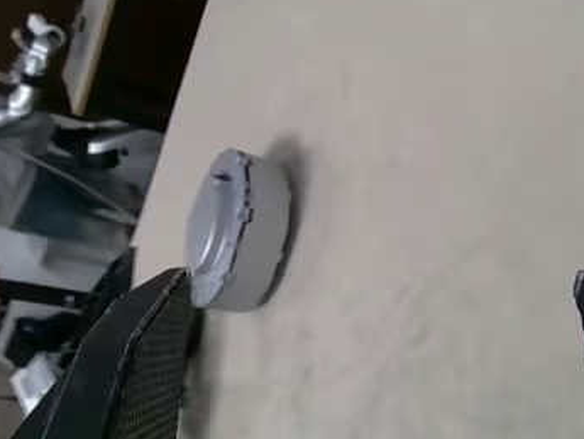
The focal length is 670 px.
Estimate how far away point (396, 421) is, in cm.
23.0
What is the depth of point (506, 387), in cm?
18.6
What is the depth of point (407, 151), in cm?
26.5
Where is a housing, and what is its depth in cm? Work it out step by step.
Location: (232, 229)
Opposite edges: (221, 309), (252, 154)
Size in the image = √((252 - 221)² + (309 - 154)²) = 158 px
Real size ≈ 8.3 cm
Depth = focal length × real size / size in the image = 670 × 8.3 / 158 = 35.2 cm
